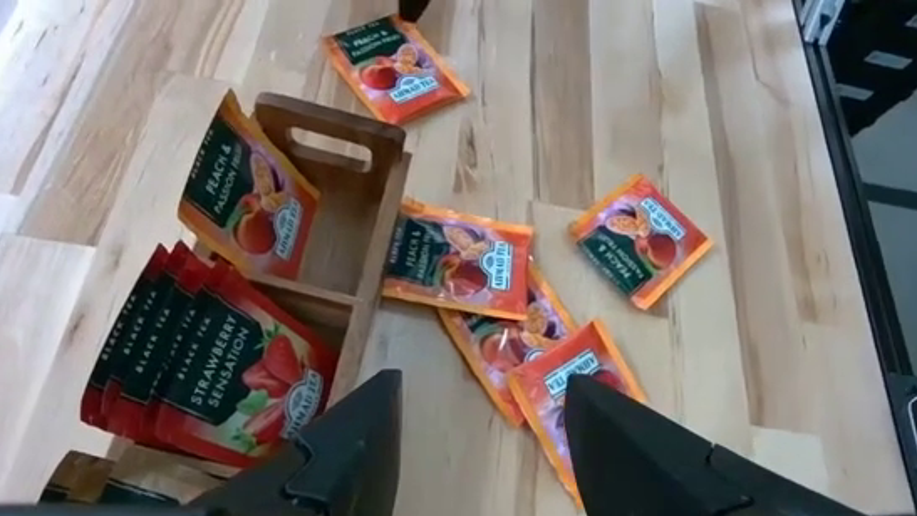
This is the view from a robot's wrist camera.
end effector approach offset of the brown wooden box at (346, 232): 189 mm
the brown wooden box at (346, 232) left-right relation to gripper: left
